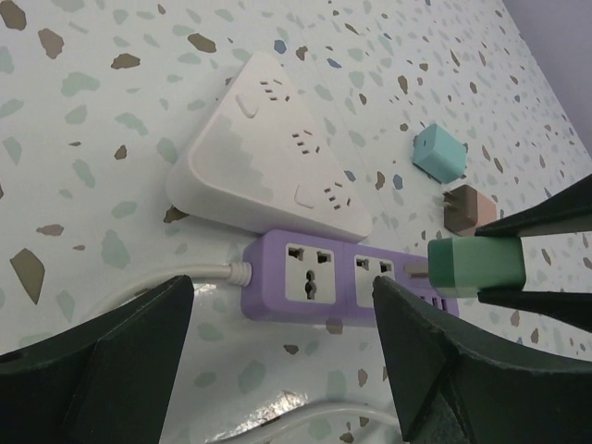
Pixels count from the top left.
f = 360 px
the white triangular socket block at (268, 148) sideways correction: left by 0.011 meters
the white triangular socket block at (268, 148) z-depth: 0.215 meters
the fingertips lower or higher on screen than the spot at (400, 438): higher
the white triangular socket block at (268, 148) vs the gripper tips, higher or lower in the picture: higher
